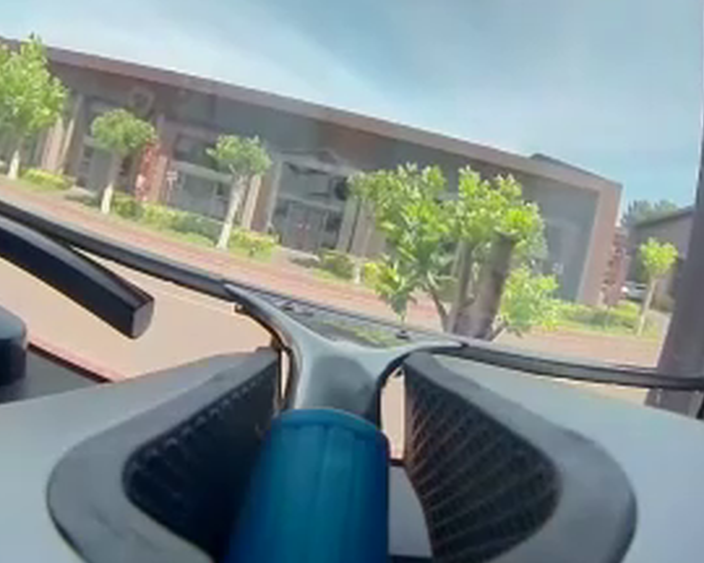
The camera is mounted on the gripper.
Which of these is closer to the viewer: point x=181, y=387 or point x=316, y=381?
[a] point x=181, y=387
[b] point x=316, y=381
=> [a]
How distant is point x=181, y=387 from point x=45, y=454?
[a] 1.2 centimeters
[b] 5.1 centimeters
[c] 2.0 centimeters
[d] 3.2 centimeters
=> [d]
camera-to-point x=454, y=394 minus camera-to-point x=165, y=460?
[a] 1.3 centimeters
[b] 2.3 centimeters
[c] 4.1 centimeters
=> [b]
